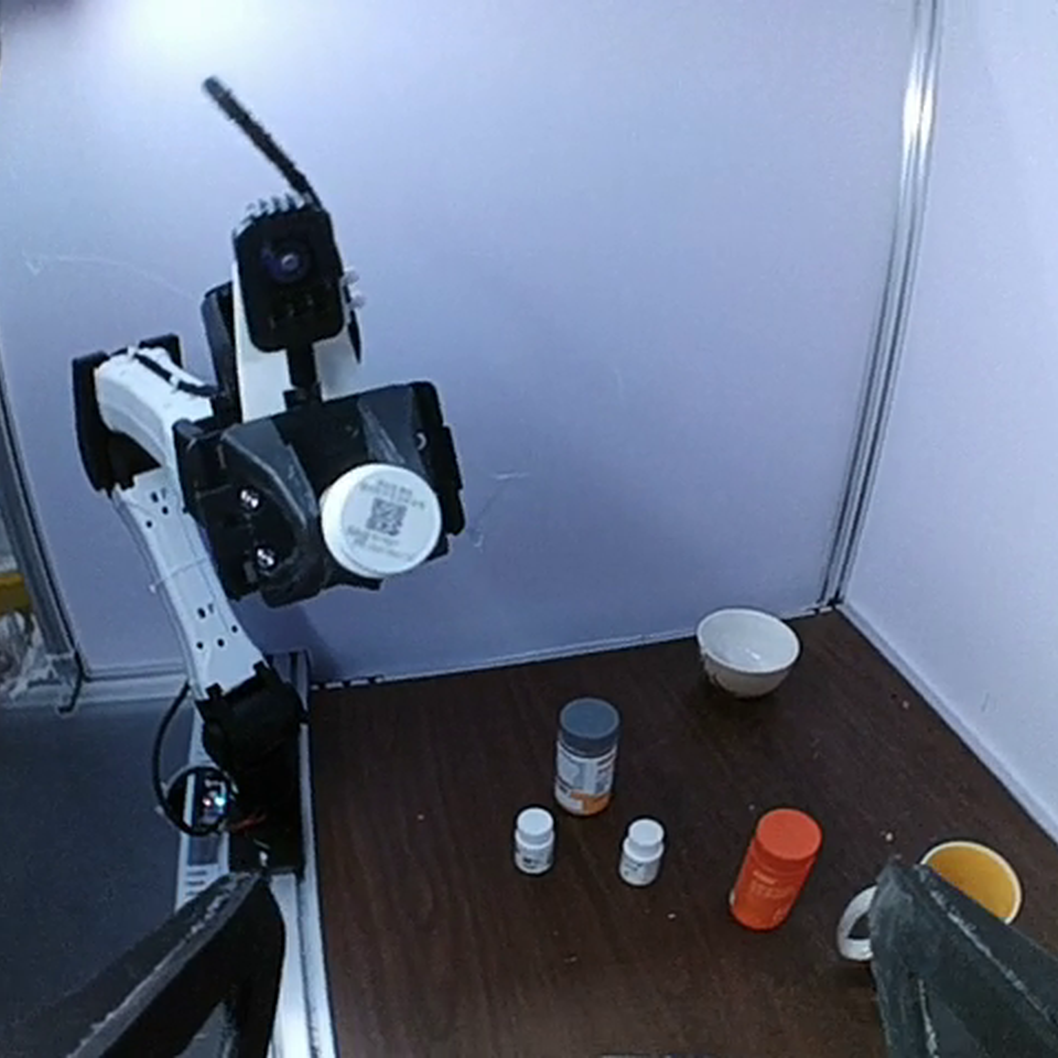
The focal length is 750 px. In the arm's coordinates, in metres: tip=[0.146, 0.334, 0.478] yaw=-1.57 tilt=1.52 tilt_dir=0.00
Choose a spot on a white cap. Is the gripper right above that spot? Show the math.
White cap: at (380, 519)
Going straight down, the gripper lands: below the picture
Error right in the picture: about -0.046 m
Error up in the picture: about 0.096 m
Picture right, in the arm's axes = (cos(yaw), sin(yaw)) = (cos(-1.57), sin(-1.57)) = (0.001, -1.000)
Picture up, in the arm's axes = (-sin(yaw), cos(yaw)) = (1.000, 0.001)
Move = error right * picture right + error up * picture up = -0.046 * (0.001, -1.000) + 0.096 * (1.000, 0.001) = (0.096, 0.046) m
New position = tip + move = (0.146, 0.334) + (0.096, 0.046) = (0.242, 0.380) m
Length of the move = sqrt(0.096^2 + 0.046^2) = 0.106 m
Lined up (within 0.02 m)? 0.106 >= 0.02, so no
